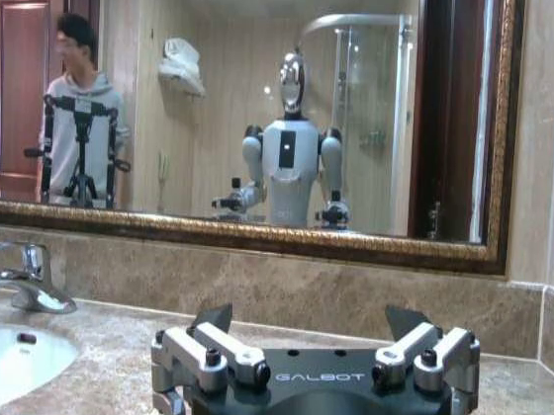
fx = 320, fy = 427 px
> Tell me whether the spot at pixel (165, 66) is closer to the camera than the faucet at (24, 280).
No.
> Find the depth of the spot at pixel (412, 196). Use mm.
Approx. 1754 millimetres.
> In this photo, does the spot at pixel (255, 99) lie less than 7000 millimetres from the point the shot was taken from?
Yes.
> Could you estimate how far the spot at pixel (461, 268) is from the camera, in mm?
Approx. 674 millimetres.
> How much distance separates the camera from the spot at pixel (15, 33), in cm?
Approx. 227.2 centimetres.
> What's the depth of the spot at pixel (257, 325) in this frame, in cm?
Approx. 75.2 centimetres.
